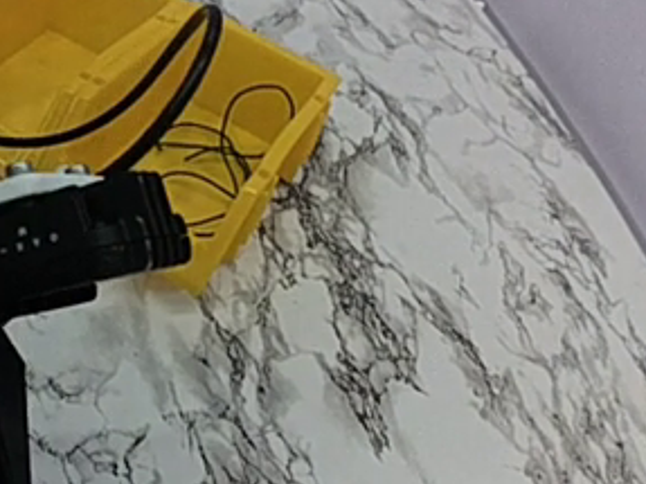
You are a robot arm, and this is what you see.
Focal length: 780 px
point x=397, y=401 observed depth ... 46.0 cm
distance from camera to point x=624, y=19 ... 68.6 cm
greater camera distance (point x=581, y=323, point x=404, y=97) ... point x=404, y=97
